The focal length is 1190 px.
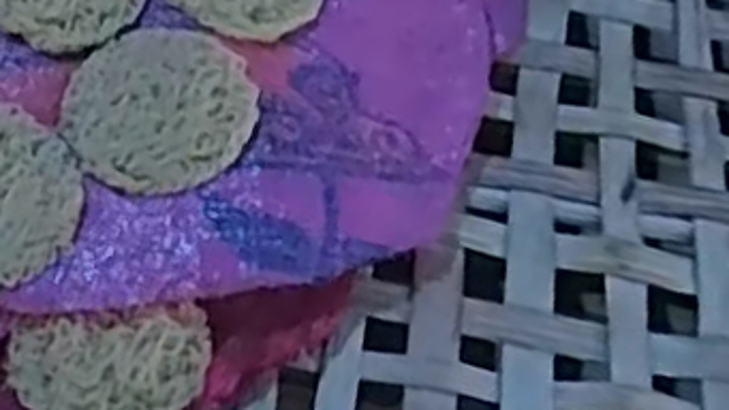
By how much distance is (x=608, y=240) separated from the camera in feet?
1.754

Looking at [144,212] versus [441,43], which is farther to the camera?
[441,43]

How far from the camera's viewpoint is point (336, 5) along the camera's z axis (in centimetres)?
55.6

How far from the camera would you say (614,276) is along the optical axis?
0.527 meters

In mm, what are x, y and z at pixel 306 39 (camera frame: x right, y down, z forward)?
(-26, -76, 543)

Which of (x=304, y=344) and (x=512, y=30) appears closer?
(x=304, y=344)

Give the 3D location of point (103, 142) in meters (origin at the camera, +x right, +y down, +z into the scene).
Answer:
(-0.109, -0.026, 0.490)

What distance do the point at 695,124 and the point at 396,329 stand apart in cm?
19.0

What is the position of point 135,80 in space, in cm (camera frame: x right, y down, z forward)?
(-9.8, -5.4, 50.2)

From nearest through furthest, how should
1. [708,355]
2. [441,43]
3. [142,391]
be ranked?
[142,391]
[708,355]
[441,43]

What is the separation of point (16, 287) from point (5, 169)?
5.2cm

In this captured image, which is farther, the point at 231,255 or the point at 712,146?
the point at 712,146

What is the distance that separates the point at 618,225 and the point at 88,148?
0.234m

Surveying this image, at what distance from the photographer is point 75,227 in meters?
0.476

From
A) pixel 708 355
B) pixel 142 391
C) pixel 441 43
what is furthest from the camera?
pixel 441 43

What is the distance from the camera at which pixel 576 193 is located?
0.551 meters

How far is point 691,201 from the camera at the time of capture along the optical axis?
557mm

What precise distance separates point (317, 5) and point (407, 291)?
142 mm

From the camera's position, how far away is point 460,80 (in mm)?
556

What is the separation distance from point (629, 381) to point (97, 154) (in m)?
0.236

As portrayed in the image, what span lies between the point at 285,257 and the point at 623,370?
0.145 metres

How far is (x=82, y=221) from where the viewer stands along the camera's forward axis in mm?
477

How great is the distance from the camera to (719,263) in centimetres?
54.0
